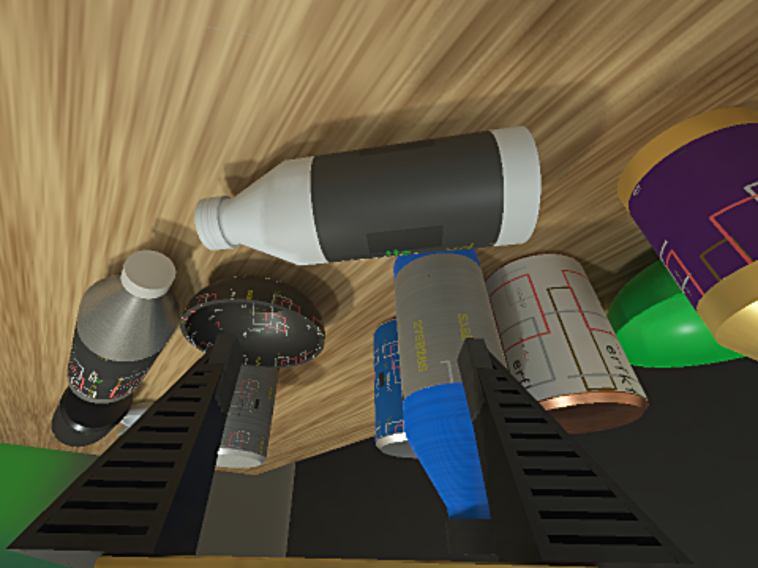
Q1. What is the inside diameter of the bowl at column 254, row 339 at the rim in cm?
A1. 10.6 centimeters

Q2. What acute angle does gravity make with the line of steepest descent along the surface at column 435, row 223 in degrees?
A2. 75°

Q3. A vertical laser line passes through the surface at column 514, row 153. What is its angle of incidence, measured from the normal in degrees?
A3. 70°

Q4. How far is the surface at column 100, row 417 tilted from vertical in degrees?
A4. 0°

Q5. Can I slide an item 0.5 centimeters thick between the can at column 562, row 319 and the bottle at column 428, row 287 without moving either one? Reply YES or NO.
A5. YES

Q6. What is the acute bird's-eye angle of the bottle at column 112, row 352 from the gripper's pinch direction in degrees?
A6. 54°

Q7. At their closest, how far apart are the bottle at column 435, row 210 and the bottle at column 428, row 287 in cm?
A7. 3.2 centimeters

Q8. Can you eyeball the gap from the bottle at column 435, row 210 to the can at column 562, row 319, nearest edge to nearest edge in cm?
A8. 6.3 centimeters

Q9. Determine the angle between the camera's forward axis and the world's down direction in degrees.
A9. 53°

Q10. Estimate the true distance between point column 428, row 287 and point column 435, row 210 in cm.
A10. 7.6 centimeters

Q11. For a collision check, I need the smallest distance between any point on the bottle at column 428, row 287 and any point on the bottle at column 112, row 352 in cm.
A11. 15.3 centimeters

